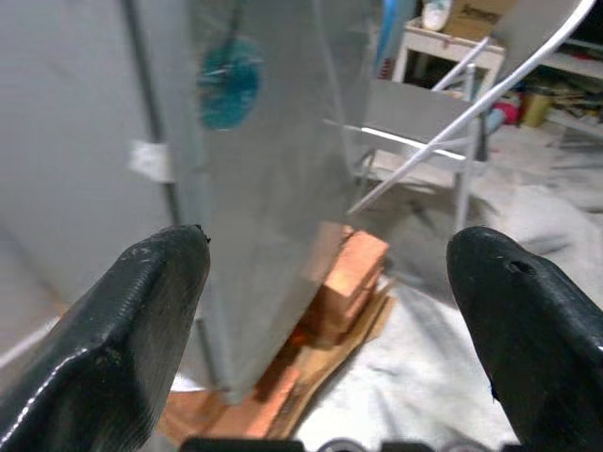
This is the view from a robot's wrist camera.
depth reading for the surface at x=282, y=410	751 millimeters
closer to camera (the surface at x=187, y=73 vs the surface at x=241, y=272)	the surface at x=187, y=73
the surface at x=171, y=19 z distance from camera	235 millimeters
